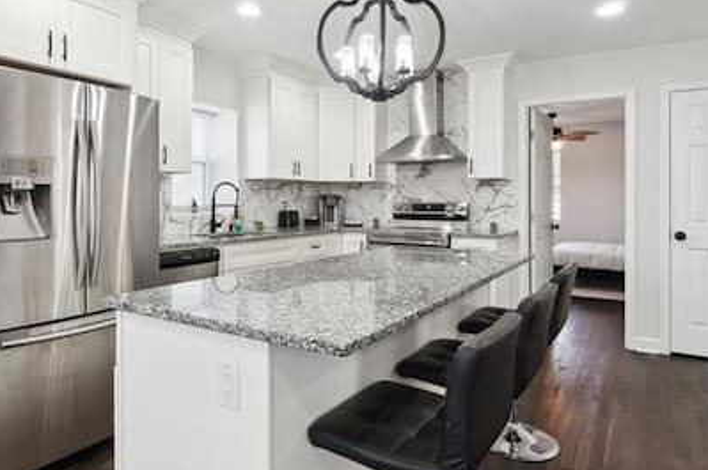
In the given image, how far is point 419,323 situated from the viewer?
7.58 ft

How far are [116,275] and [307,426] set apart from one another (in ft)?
5.04

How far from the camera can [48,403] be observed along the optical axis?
230 centimetres

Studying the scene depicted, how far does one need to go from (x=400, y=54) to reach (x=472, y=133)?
2675 mm

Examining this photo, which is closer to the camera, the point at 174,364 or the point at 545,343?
the point at 174,364

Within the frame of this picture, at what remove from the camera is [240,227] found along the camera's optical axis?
4.53 m

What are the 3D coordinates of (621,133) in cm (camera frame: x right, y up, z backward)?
(422, 163, -870)

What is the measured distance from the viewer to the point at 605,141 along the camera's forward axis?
8872 mm

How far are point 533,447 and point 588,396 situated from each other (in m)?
0.97

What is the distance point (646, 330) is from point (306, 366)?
4.03 m

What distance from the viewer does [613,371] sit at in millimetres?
4066

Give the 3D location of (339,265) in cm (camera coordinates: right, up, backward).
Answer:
(-8, -14, -256)

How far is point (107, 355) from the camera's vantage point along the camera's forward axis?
8.34 feet

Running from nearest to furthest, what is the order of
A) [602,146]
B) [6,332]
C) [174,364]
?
[174,364] → [6,332] → [602,146]

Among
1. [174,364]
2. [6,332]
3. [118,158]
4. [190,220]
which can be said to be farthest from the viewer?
[190,220]

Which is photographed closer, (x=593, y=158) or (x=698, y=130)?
(x=698, y=130)

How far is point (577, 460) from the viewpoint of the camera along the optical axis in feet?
8.87

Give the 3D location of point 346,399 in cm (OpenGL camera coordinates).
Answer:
(-3, -53, -171)

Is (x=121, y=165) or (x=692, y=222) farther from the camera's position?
(x=692, y=222)

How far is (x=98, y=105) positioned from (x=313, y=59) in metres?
2.59

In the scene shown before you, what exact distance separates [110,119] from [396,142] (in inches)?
131

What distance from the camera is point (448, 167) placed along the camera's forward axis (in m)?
5.28

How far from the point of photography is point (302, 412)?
1.50 meters
